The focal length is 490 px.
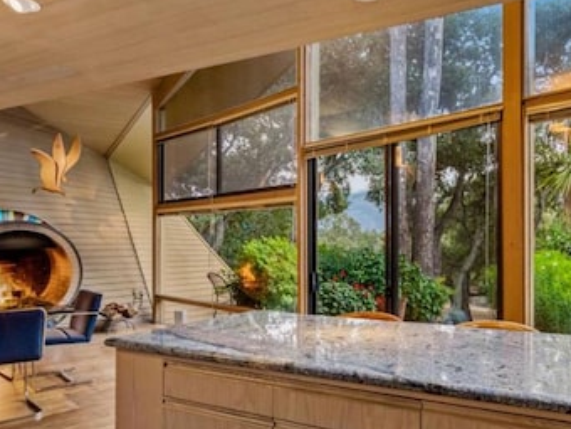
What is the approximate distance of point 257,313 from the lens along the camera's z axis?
110 inches

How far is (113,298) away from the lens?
8.18 meters

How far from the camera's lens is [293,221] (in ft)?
17.3

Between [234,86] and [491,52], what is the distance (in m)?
3.47

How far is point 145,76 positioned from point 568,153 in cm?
289

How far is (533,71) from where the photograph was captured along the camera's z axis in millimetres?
3451

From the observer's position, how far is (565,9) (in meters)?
3.37

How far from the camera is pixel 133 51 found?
2796 mm

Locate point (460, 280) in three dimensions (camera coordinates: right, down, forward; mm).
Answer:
(1413, 527, 3810)

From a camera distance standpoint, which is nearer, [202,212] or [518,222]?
[518,222]

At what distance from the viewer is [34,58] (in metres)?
2.96

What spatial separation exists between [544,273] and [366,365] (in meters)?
2.40

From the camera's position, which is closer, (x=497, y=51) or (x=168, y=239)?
(x=497, y=51)

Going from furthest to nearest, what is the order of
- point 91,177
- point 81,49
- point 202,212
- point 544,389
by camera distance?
point 91,177, point 202,212, point 81,49, point 544,389

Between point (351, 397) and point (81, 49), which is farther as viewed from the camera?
point (81, 49)

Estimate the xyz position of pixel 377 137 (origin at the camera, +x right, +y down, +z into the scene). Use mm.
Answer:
(835, -687, 4388)

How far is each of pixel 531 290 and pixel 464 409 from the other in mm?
2426

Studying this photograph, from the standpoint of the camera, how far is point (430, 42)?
13.6 feet

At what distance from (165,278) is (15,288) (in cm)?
224

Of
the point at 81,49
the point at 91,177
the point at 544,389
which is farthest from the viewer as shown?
the point at 91,177

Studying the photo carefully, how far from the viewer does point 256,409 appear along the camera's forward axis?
5.51 feet

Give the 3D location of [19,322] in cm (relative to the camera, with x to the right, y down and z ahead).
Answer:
(-202, 83, 389)

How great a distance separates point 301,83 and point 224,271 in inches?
107
